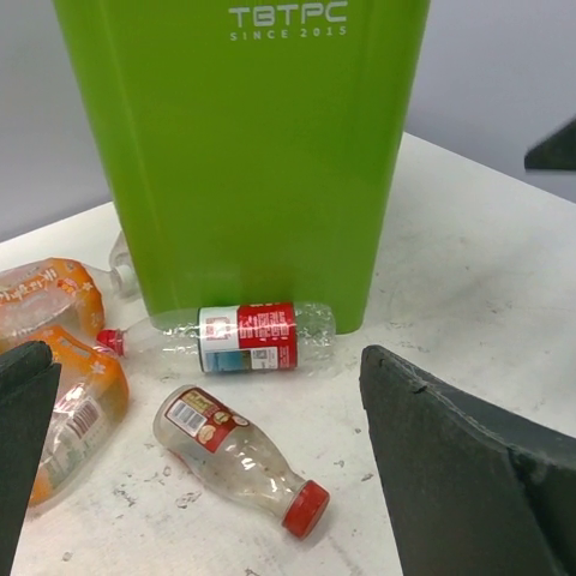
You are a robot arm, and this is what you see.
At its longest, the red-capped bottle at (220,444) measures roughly 150 mm.
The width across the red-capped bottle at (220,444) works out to 58 mm.
